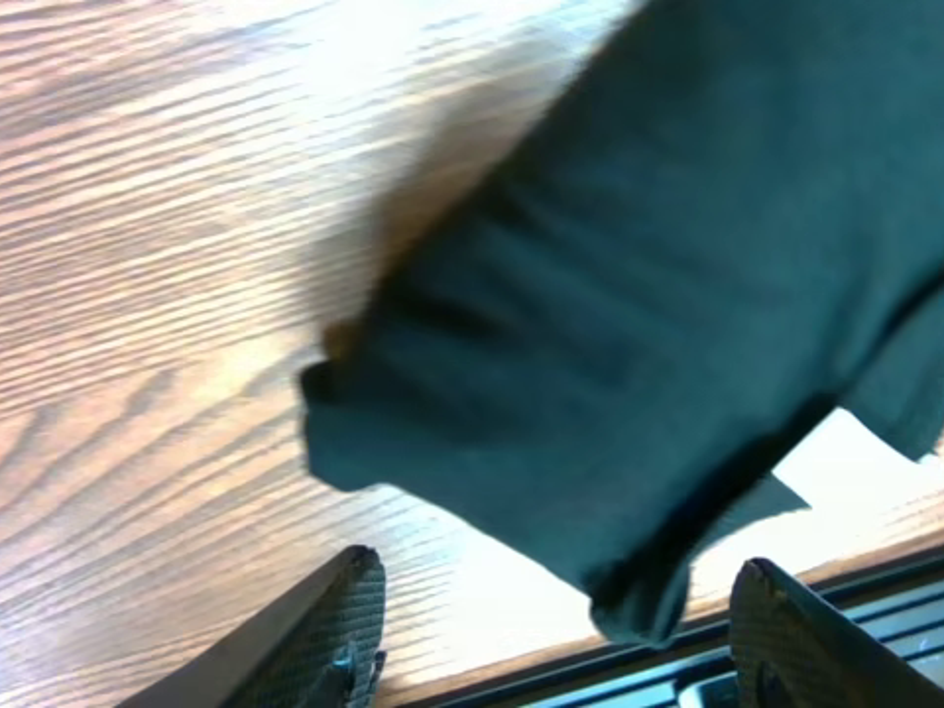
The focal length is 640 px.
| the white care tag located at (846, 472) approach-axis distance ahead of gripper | 0.159m. |
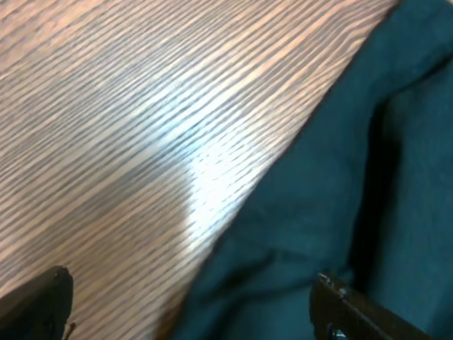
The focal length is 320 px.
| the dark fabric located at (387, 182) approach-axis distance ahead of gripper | 0.093m. |
